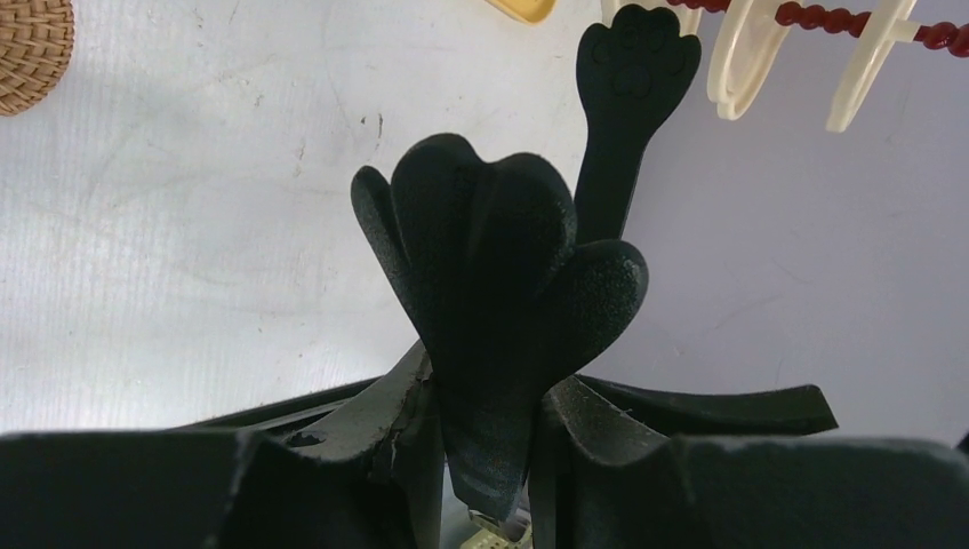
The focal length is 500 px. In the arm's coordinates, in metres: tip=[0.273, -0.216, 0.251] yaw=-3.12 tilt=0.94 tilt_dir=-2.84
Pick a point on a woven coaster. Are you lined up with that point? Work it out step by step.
Woven coaster: pixel (45, 39)
Spot straight below the gripper: (145, 156)
Offset right in the image ≈ -0.019 m
Offset up in the image ≈ 0.059 m
Image right, in the arm's axes = (cos(yaw), sin(yaw)) = (cos(-3.12), sin(-3.12)) = (-1.000, -0.022)
Image up, in the arm's axes = (-sin(yaw), cos(yaw)) = (0.022, -1.000)
Move = offset right * image right + offset up * image up = -0.019 * (-1.000, -0.022) + 0.059 * (0.022, -1.000) = (0.020, -0.059) m
New position = tip + move = (0.273, -0.216) + (0.020, -0.059) = (0.293, -0.275) m
Distance to move = sqrt(0.020^2 + (-0.059)^2) = 0.062 m
Lined up (within 0.02 m)? 0.062 >= 0.02, so no
